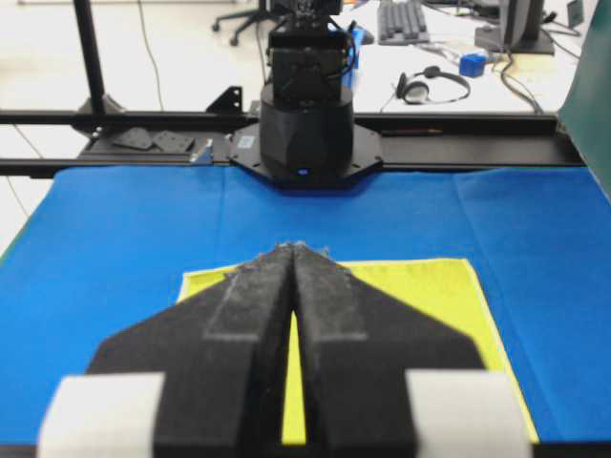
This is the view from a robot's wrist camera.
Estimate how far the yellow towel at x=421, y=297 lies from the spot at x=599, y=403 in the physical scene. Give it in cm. It comes to 16.5 cm.
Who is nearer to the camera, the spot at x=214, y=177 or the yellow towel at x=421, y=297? the yellow towel at x=421, y=297
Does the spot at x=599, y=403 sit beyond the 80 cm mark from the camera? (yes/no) No.
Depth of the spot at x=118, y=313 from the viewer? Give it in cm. 55.3 cm.
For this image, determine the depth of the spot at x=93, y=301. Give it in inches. I'd estimate 22.3 in.
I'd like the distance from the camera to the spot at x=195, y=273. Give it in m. 0.581 m or so.
